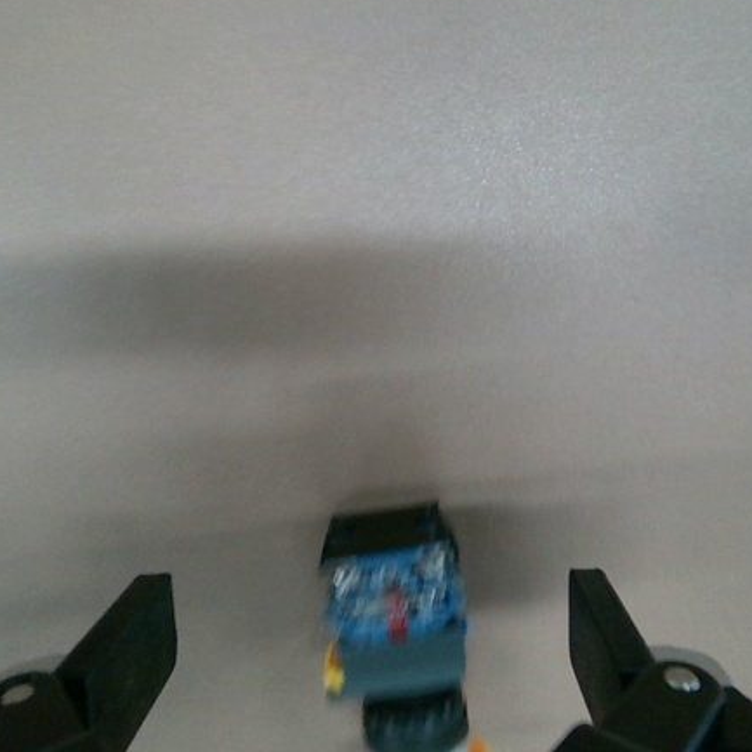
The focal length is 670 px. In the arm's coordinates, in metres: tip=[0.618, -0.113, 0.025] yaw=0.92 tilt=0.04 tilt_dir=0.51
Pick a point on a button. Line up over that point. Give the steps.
Button: pixel (395, 613)
Spot straight below the gripper: (371, 582)
Offset right in the image: about 0.005 m
Offset up in the image: about -0.009 m
Image right, in the arm's axes = (cos(yaw), sin(yaw)) = (cos(0.92), sin(0.92)) = (0.606, 0.796)
Image up, in the arm's axes = (-sin(yaw), cos(yaw)) = (-0.796, 0.606)
Move = offset right * image right + offset up * image up = 0.005 * (0.606, 0.796) + (-0.009) * (-0.796, 0.606) = (0.010, -0.001) m
Goal = tip + move = (0.618, -0.113) + (0.010, -0.001) = (0.628, -0.114) m
Distance to move = sqrt(0.010^2 + (-0.001)^2) = 0.010 m
Already lined up (within 0.02 m)? 0.010 < 0.02, so yes
